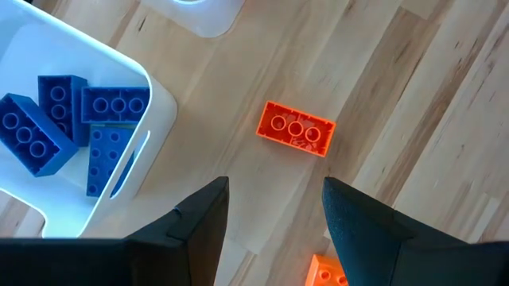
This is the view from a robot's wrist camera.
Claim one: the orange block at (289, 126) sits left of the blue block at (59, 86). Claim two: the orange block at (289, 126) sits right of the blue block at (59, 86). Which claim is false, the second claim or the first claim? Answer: The first claim.
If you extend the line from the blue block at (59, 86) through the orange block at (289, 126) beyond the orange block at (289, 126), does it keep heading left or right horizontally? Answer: Right.
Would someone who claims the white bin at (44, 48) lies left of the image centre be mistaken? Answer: No.
